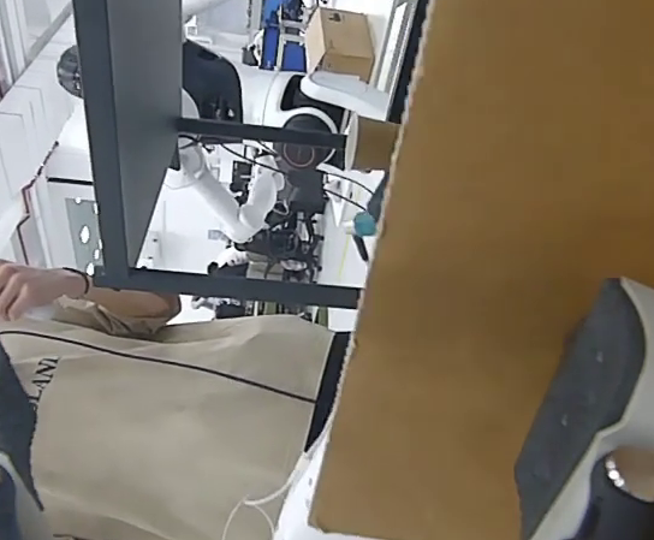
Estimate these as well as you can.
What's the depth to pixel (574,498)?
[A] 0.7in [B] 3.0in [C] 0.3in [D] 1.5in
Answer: B
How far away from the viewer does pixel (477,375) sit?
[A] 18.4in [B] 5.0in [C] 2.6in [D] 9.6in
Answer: B
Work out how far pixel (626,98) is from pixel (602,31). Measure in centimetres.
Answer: 1.2cm
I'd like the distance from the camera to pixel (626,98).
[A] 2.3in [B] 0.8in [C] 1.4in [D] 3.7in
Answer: D
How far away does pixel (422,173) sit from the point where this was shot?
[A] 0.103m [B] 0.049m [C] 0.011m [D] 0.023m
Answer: A
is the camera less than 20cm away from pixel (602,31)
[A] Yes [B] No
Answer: A
